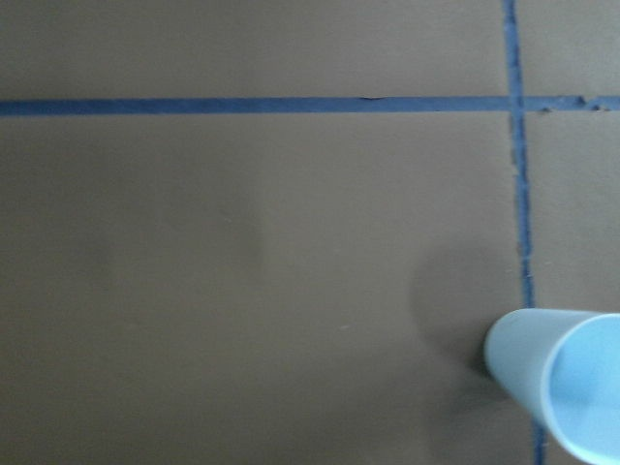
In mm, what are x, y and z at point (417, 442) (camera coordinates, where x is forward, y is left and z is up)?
(303, -72, -139)

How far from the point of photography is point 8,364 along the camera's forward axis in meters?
0.283

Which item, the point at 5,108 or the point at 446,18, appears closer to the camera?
the point at 5,108

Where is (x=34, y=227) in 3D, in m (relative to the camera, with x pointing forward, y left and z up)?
(0.285, 0.175, 0.005)

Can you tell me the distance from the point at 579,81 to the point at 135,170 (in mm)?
311

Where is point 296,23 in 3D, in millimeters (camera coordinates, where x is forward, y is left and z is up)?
(301, 9, 141)

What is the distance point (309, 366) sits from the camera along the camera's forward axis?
0.988 feet

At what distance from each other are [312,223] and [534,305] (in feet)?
0.541

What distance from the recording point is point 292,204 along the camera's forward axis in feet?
0.987

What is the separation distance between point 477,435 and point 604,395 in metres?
0.084

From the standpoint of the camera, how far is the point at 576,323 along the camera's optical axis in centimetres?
25.6

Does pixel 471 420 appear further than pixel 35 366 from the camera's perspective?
Yes

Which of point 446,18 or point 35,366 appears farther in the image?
point 446,18

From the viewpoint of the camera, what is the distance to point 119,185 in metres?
0.290

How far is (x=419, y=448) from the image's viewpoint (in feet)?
0.995

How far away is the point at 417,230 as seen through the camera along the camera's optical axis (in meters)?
0.308

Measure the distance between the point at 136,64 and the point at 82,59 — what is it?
1.33 inches

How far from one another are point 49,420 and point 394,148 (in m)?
0.286

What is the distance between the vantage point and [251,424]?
0.969 feet

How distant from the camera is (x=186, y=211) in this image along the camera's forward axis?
29.3 centimetres

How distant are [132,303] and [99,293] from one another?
0.071 ft
